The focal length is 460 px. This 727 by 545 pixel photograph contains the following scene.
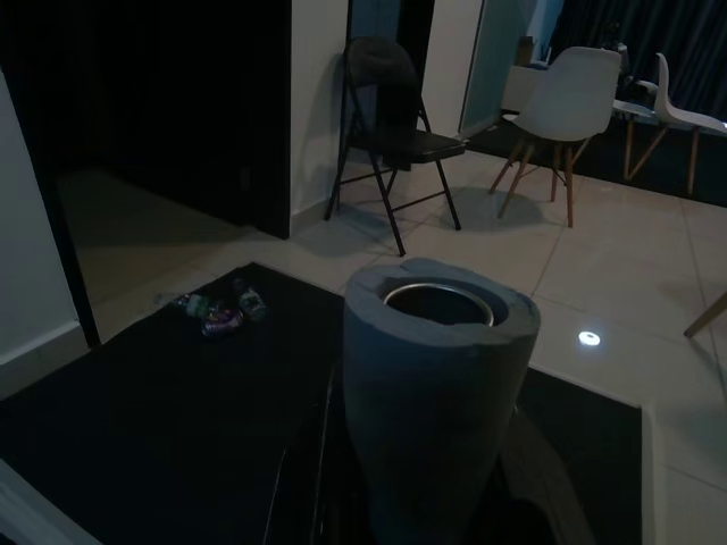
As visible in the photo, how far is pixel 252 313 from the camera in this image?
146.2 centimetres

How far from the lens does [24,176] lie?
101.3cm

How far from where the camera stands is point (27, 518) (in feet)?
3.003

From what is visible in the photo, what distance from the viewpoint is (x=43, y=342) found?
116.1 centimetres

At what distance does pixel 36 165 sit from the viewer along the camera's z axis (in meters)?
1.021

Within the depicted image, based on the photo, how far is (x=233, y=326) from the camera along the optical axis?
4.590ft

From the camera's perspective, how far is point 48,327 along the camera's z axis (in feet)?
3.846

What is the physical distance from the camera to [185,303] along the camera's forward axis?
1.470 m
